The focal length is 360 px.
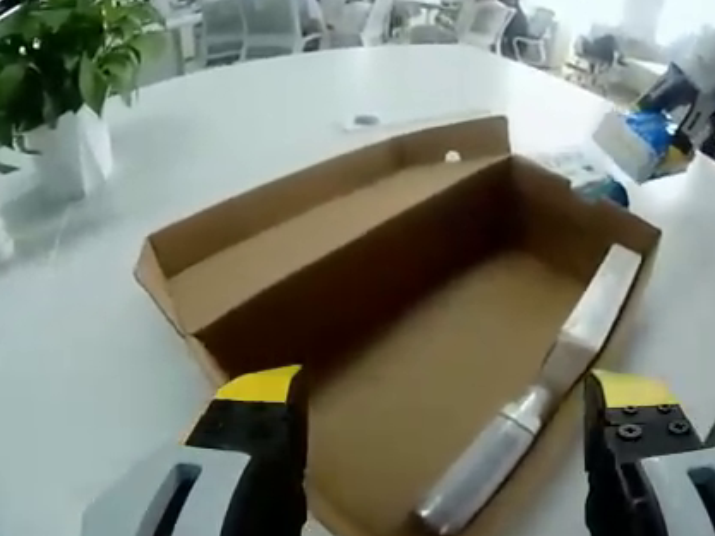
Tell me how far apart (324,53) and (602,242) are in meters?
0.955

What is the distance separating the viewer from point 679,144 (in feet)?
0.914

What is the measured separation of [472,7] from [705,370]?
10.260ft

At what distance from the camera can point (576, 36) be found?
3265mm

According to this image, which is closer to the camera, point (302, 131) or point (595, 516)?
point (595, 516)

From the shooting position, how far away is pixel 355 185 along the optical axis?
15.02 inches

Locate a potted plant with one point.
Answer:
[43,84]

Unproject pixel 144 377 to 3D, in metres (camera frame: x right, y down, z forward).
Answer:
(-0.170, 0.088, 0.241)

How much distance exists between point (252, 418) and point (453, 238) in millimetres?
237

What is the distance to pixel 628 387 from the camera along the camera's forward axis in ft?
0.269

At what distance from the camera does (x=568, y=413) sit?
0.671 ft

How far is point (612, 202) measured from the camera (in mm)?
237

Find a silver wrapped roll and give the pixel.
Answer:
(535, 398)

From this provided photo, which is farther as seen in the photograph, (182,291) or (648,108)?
(648,108)

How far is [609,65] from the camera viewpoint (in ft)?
9.948

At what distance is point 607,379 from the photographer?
0.092 m

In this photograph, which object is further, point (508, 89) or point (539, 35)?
point (539, 35)

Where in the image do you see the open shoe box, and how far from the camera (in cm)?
(388, 288), 26.2 cm

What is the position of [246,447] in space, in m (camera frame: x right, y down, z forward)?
(-0.027, 0.041, 0.073)

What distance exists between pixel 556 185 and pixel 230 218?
0.287 meters
